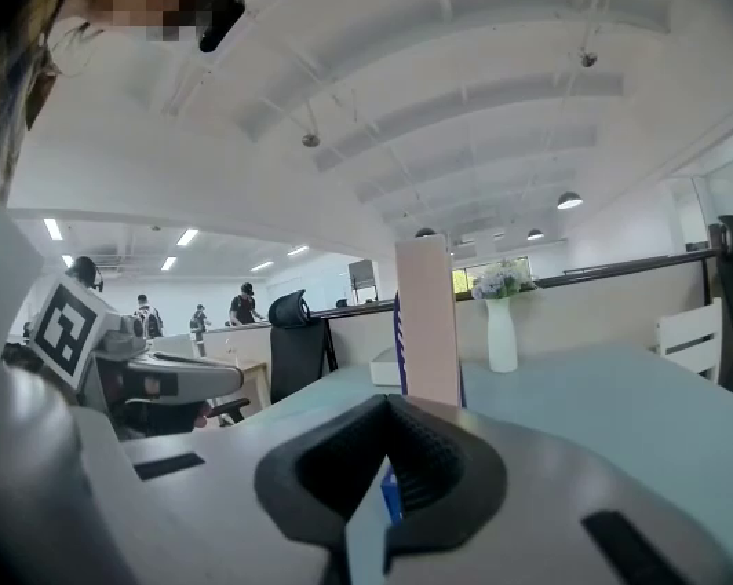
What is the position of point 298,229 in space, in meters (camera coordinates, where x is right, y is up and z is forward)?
(-1.228, 1.127, 3.598)

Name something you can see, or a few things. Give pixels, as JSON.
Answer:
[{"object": "folder", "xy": [426, 318]}]

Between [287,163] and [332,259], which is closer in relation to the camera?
[287,163]

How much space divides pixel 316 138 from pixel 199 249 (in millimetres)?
4720

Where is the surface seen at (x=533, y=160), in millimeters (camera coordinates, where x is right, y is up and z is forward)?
(3275, 2711, 2968)

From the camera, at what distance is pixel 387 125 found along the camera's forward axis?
108.99 inches

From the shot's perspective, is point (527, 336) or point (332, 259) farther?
point (332, 259)

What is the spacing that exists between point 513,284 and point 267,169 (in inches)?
142.46

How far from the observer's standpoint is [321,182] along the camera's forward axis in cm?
385.5

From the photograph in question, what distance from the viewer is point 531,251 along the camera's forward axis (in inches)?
188.14

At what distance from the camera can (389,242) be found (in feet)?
21.103

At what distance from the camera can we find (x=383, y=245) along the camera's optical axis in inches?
242.77

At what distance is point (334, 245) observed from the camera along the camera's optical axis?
14.850ft

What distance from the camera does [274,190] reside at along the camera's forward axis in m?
3.073

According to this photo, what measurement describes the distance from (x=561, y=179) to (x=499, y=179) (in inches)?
61.92

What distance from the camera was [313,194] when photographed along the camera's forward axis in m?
3.763

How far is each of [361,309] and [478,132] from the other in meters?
3.837
